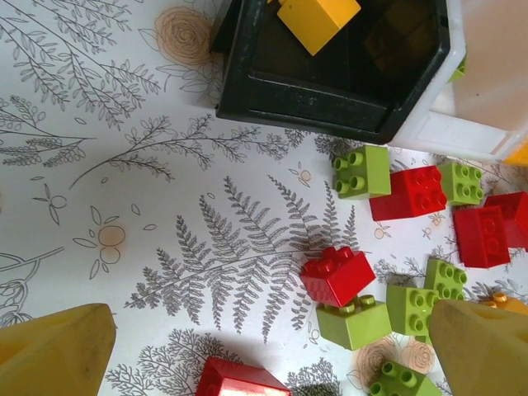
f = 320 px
Q: In a horizontally flipped, selfie-style version of this photo, is the lime green lego seen at 364,177 on the left or right?
A: left
Q: Would the lime green lego seen at 364,177 survive a crop that discards the right half of the image?
A: no
